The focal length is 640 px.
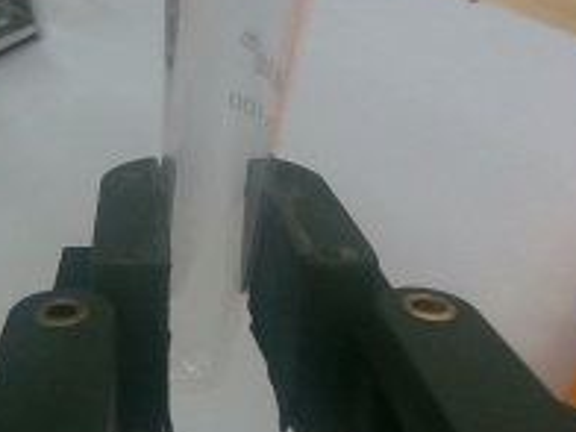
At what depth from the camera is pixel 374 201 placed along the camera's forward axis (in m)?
0.298

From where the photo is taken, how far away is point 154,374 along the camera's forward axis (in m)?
0.078

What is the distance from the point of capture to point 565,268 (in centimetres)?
28.3

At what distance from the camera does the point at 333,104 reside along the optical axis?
34.0cm

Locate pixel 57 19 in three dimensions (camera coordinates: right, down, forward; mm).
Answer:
(-140, -121, 372)

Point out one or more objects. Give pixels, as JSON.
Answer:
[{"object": "clear glass test tube", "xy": [239, 89]}]

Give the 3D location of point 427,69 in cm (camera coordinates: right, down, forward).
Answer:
(7.3, -7.9, 36.6)

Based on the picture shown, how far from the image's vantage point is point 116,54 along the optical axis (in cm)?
35.4

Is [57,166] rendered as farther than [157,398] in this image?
Yes

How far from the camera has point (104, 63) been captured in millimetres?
349

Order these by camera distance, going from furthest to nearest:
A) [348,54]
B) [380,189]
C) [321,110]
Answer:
[348,54], [321,110], [380,189]

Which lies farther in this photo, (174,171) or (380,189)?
(380,189)

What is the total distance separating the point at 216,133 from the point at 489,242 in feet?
0.761

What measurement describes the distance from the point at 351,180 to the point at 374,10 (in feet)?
0.481

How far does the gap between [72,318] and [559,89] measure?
343 mm

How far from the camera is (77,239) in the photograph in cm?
26.6

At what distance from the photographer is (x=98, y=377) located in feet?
0.198
